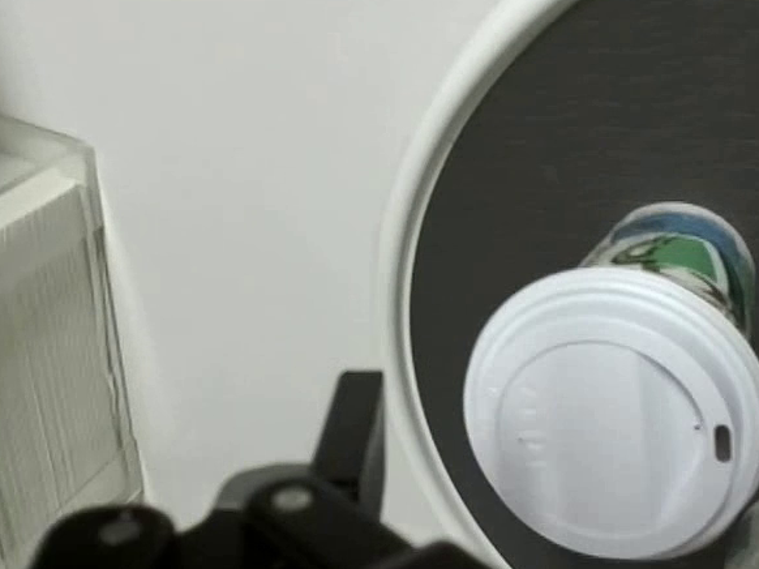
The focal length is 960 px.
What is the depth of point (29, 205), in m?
0.481
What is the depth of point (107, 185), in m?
0.512
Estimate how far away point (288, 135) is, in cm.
44.1
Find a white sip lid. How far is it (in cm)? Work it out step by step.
Pixel: (617, 390)
Endpoints: (607, 556), (628, 270)
Size in pixels = sqrt((628 - 607)^2 + (556 - 270)^2) = 287 px
Physical size: about 8.5 cm
Depth = focal length * physical size / size in pixels = 960 * 8.5 / 287 = 28.4 cm
